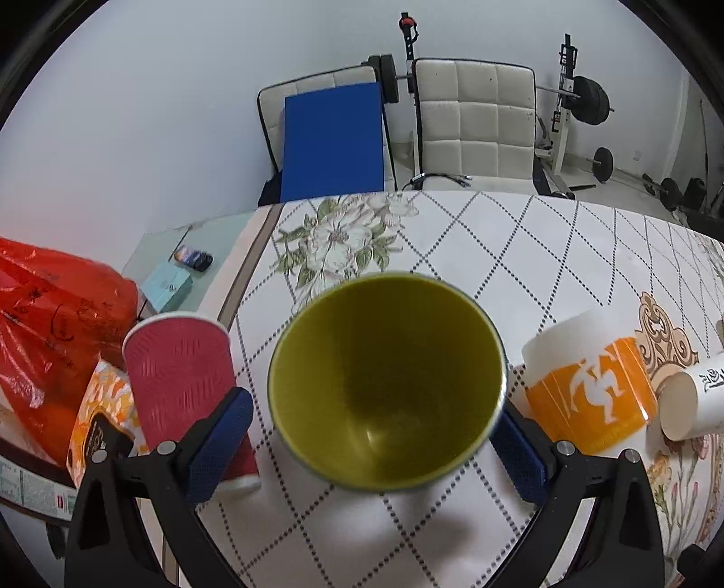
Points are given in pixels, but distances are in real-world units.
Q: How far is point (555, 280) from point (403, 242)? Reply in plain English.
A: I'd say 5.9 inches.
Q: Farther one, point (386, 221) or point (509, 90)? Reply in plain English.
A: Point (509, 90) is the more distant one.
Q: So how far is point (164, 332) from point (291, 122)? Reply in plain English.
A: It's about 30.9 inches.
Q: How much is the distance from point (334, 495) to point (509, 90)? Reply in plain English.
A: Approximately 39.6 inches.
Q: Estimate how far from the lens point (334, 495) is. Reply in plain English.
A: Maybe 5.8 inches.
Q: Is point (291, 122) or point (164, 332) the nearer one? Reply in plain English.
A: Point (164, 332) is the nearer one.
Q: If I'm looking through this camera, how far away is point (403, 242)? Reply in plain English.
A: It's about 10.3 inches away.
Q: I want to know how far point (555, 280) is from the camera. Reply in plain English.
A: About 8.1 inches.
